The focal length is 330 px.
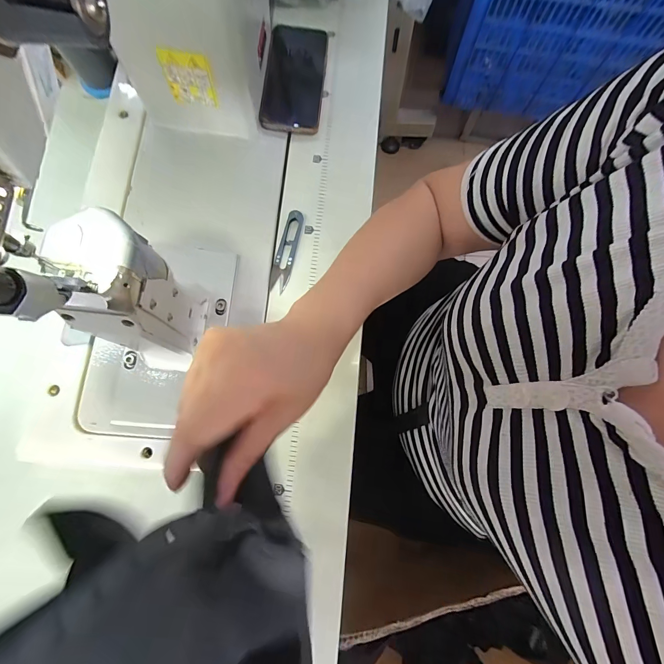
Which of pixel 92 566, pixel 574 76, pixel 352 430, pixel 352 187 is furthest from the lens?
pixel 574 76

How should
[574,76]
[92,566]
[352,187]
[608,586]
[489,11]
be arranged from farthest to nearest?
[574,76] > [489,11] > [352,187] > [92,566] > [608,586]

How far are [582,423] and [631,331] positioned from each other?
5.5cm

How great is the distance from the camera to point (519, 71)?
102.7 centimetres

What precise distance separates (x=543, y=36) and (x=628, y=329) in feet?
3.947

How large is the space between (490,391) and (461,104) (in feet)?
4.366

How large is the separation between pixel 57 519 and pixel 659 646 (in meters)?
0.323

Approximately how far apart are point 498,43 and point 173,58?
42.73 inches

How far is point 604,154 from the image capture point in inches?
7.72

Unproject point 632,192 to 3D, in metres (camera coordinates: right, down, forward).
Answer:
(0.160, -0.074, 0.176)

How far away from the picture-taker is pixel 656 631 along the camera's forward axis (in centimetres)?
14.7

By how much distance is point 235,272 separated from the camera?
15.11 inches

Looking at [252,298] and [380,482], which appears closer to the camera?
[252,298]

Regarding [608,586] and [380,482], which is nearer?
[608,586]

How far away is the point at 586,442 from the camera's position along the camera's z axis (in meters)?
0.181

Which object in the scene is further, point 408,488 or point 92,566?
point 408,488

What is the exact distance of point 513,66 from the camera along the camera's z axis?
3.336 feet

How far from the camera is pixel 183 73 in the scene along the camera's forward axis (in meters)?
0.341

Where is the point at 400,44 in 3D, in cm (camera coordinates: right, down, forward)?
(18.9, -79.3, 91.2)

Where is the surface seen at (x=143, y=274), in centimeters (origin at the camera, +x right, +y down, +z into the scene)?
(-12.8, -3.9, 22.4)

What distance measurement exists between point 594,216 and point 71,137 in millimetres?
641

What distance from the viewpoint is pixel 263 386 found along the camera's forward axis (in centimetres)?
17.9

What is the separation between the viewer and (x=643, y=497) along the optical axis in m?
0.159
